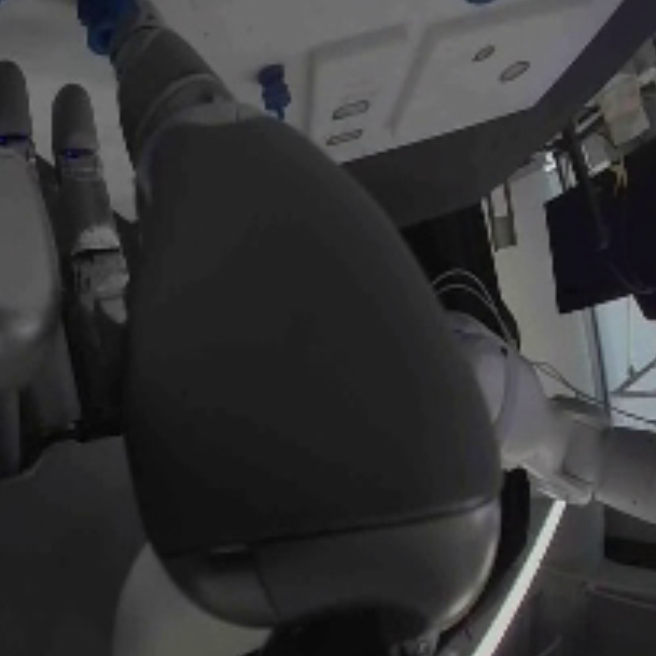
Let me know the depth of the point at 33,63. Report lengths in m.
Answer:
About 0.131 m.
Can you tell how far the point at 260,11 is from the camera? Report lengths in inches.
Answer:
About 6.0 in.
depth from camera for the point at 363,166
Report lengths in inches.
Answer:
About 15.4 in.
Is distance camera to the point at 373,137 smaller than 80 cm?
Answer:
Yes.
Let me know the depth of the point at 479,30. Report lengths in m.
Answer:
About 0.212 m.
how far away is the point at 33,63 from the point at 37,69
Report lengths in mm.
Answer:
About 4 mm.
